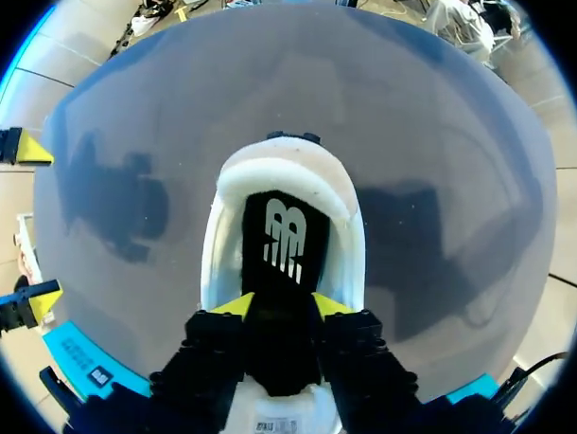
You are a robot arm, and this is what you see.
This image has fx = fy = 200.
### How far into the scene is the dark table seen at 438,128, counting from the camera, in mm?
159

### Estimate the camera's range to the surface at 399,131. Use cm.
16.4

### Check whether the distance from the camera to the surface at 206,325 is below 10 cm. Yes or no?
Yes

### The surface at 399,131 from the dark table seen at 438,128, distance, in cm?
5.8

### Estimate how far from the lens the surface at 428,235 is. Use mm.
169

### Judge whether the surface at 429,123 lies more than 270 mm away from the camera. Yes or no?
No

